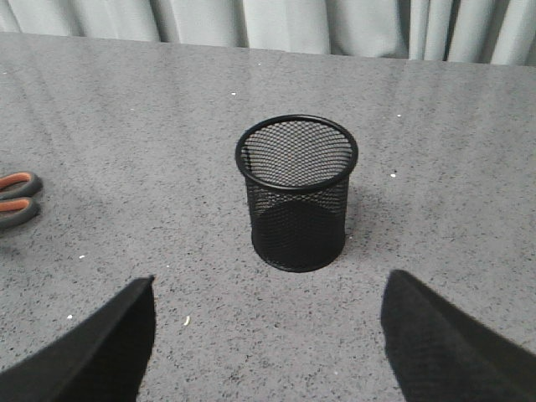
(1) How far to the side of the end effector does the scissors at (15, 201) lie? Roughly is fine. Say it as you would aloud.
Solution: two hundred forty-five millimetres to the left
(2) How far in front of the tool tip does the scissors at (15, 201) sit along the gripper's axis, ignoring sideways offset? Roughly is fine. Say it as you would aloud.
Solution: two hundred seventy-eight millimetres
